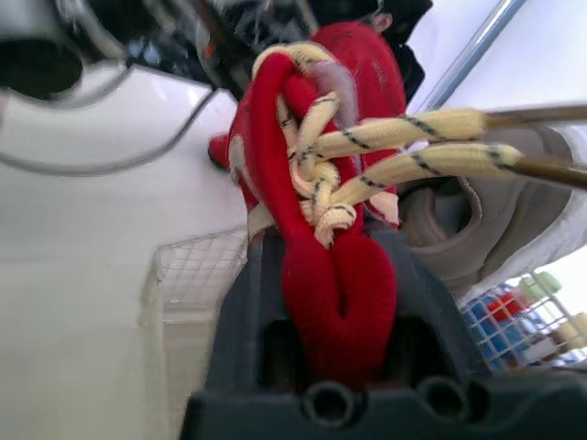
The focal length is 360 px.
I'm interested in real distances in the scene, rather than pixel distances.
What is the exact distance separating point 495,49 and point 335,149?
1108 millimetres

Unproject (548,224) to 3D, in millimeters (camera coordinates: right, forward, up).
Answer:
(132, 182, -1)

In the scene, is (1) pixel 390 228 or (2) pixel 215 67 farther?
(2) pixel 215 67

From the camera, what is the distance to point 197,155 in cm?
54.1

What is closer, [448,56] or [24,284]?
[24,284]

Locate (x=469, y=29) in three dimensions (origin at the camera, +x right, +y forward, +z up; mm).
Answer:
(483, 967, 523)

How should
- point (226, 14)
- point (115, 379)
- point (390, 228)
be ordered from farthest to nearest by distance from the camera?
point (115, 379), point (226, 14), point (390, 228)

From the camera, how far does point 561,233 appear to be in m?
0.188

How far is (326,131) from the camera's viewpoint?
7.1cm

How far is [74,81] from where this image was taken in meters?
0.306

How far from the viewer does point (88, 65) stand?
1.017 feet

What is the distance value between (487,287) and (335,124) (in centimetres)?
18.8

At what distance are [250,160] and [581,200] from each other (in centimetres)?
18.6

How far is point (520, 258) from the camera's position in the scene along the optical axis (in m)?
0.198

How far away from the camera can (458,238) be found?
0.641 feet

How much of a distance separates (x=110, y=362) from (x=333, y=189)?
0.308 metres

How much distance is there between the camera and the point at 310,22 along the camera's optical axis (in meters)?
0.194

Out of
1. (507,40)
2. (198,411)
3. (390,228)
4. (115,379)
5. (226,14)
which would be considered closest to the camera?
(198,411)

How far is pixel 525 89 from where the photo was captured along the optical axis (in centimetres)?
87.9

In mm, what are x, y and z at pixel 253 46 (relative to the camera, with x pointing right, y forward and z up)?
(-19, 179, 88)

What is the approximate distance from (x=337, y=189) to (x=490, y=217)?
0.140 m

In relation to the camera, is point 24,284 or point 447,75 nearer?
point 24,284

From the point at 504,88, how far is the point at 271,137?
1.061 meters
